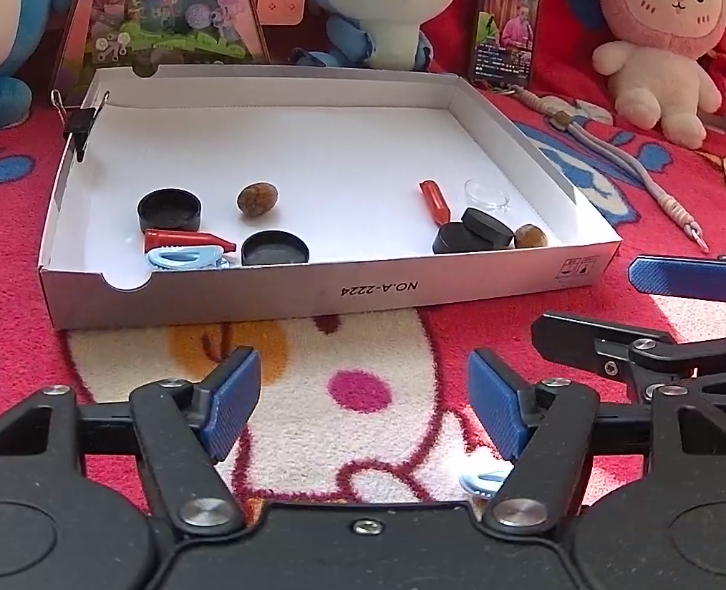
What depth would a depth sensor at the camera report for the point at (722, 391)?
approximately 0.114 m
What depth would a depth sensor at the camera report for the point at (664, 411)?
approximately 0.086 m
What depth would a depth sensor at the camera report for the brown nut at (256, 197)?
approximately 0.273 m
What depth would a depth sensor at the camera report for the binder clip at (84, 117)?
approximately 0.266 m
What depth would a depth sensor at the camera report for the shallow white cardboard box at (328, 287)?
approximately 0.228 m
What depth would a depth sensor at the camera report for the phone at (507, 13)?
approximately 0.493 m
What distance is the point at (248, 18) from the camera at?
approximately 0.347 m
